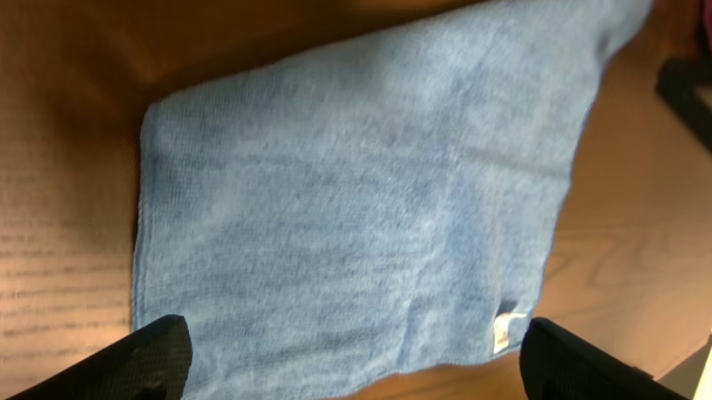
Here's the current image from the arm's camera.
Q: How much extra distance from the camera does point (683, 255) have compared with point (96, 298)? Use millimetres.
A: 377 millimetres
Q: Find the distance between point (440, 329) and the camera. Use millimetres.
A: 258 millimetres
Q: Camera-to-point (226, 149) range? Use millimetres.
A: 152 millimetres
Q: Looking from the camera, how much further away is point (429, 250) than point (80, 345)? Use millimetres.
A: 93 millimetres
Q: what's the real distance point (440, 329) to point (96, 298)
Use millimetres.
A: 201 millimetres
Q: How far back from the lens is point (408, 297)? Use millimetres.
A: 233 millimetres
